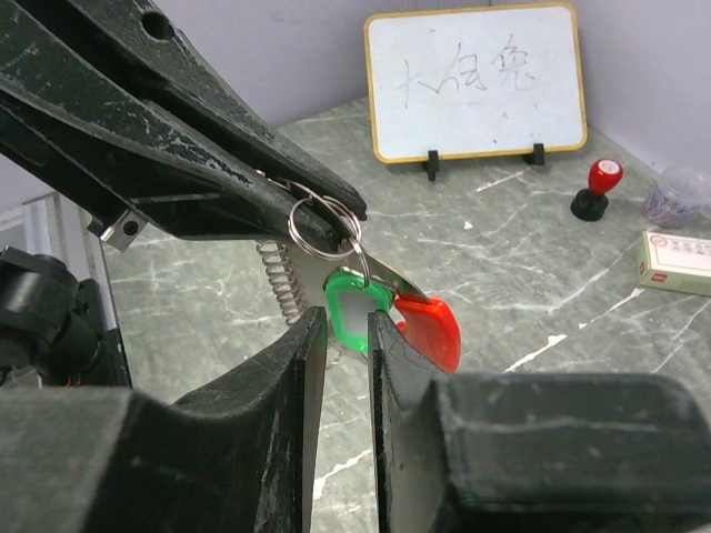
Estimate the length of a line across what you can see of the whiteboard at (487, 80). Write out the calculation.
True span ≈ 30.0 cm
Opposite edges: (368, 89), (581, 74)
Apparent span = √((581 - 368)² + (89 - 74)²) = 214 px
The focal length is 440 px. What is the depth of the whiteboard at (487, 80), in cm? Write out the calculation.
Distance from the camera = focal length · true span / apparent span = 440 · 30.0 / 214 = 61.7 cm
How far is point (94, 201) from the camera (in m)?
0.162
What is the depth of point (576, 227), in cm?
55.3
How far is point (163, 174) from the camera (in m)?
0.149
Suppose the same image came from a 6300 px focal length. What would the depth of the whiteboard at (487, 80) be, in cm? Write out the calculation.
Distance from the camera = focal length · true span / apparent span = 6300 · 30.0 / 214 = 883.2 cm
